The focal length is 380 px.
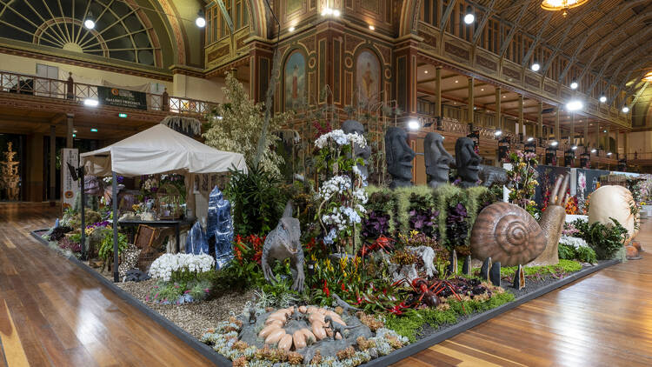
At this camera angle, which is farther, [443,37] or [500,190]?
[443,37]

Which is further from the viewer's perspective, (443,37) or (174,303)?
(443,37)

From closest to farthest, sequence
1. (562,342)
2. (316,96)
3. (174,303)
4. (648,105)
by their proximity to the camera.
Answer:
(562,342) → (174,303) → (316,96) → (648,105)

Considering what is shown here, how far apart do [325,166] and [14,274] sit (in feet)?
16.0

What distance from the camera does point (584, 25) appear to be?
72.4 feet

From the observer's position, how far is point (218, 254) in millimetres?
5668

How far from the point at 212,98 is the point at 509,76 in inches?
608

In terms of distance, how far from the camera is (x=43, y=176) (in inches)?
763

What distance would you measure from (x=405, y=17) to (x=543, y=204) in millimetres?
8609

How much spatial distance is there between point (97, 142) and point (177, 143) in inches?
777

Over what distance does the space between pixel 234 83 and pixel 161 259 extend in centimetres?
768

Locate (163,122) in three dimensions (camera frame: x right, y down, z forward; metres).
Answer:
(-4.40, -1.66, 10.41)

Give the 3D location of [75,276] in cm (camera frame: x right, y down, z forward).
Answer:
(-355, 132, 543)

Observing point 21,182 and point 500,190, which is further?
point 21,182

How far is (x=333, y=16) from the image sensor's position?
1286 cm

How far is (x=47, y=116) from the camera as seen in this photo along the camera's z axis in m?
14.8

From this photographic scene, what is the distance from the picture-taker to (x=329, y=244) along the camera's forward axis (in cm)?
440

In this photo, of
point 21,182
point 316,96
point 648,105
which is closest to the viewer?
point 316,96

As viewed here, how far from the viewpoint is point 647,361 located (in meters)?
2.95

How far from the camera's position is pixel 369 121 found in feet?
38.8

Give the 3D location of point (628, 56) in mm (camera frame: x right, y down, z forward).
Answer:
(20849, -8730, 26469)

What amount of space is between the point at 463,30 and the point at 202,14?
39.7ft

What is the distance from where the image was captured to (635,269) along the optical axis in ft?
20.0
